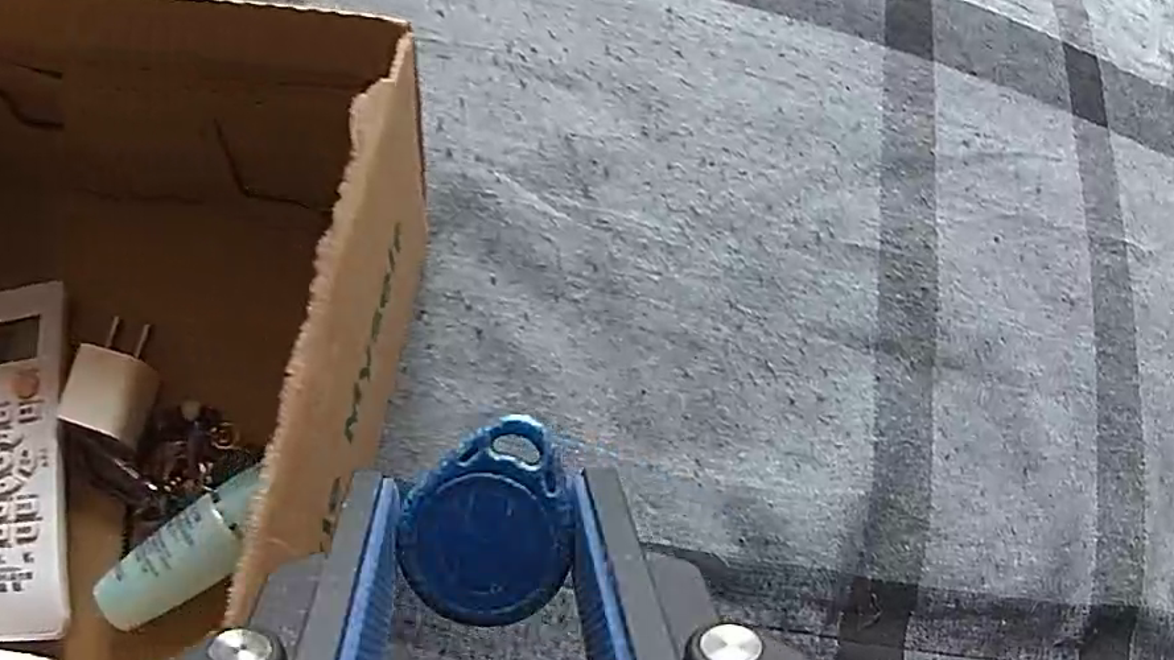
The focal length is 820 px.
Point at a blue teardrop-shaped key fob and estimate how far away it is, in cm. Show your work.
Pixel: (487, 522)
Edge pixels: (420, 597), (562, 471)
Apparent size = √((562 - 420)² + (597 - 471)²) = 190 px
True size ≈ 2.9 cm
Depth = focal length · true size / apparent size = 820 · 2.9 / 190 = 12.5 cm
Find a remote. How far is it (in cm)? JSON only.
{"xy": [4, 462], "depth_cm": 24.2}
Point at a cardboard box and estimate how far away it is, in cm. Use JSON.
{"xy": [217, 176], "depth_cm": 28.9}
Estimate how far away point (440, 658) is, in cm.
24.1
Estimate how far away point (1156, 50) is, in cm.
35.1
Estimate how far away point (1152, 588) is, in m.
0.23
